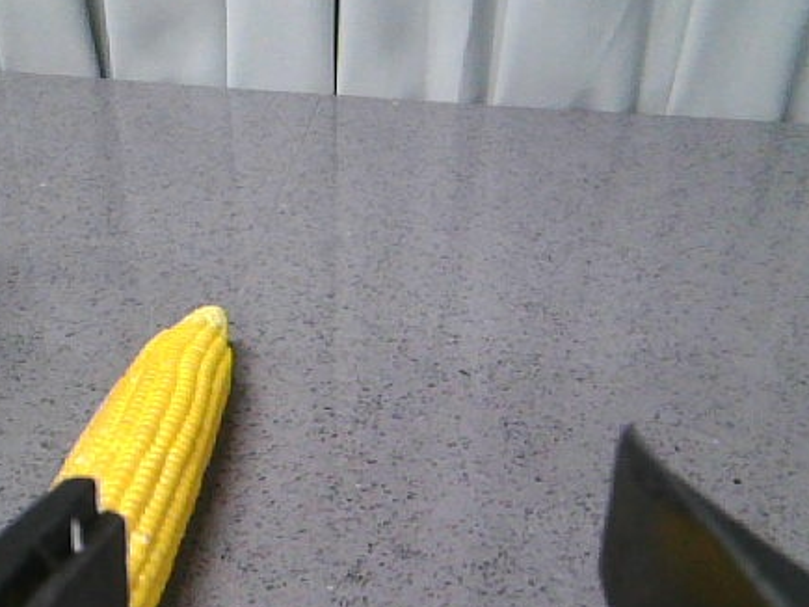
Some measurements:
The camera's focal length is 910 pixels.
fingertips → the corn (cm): 22.8
